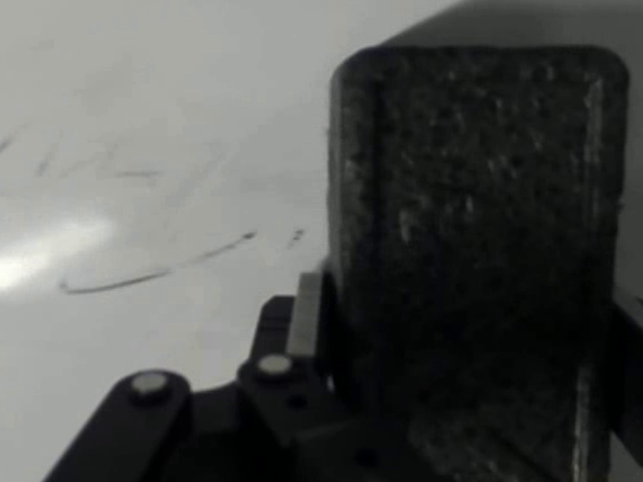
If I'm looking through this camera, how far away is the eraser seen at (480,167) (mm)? ~140 millimetres
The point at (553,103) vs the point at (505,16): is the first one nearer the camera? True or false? true
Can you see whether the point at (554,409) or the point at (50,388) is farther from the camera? the point at (50,388)
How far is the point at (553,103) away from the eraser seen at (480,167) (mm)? ~16 millimetres
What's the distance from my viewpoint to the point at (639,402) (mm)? ~141 millimetres
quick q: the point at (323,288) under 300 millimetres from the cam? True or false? true
